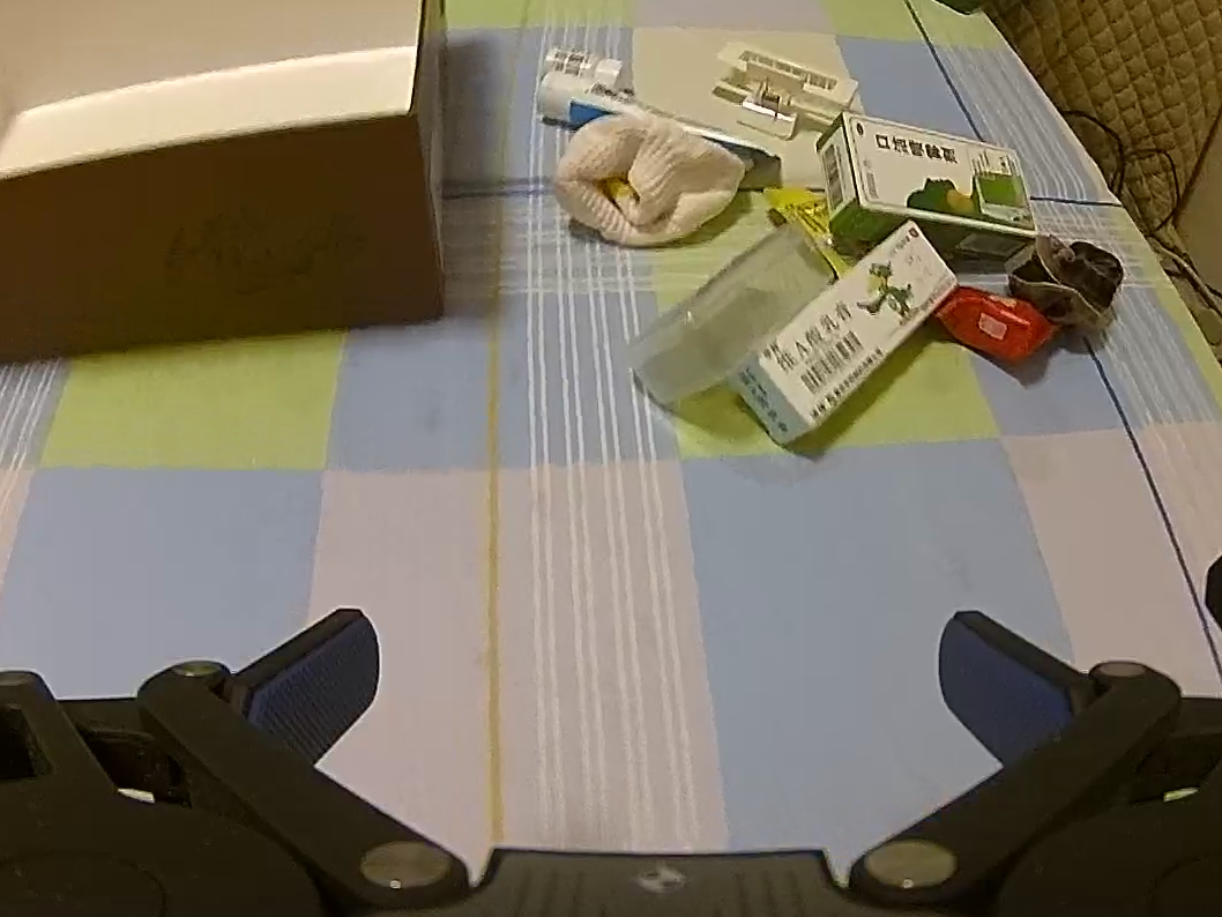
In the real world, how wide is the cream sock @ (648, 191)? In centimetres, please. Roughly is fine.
Looks like 8 cm.
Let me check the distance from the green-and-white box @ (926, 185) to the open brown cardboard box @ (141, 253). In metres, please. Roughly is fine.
Approximately 0.36 m.
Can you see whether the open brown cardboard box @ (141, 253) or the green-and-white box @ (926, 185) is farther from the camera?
The green-and-white box, by depth.
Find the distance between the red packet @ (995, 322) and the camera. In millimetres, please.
373 mm.
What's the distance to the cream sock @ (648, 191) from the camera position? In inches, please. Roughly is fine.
It's roughly 15 in from the lens.
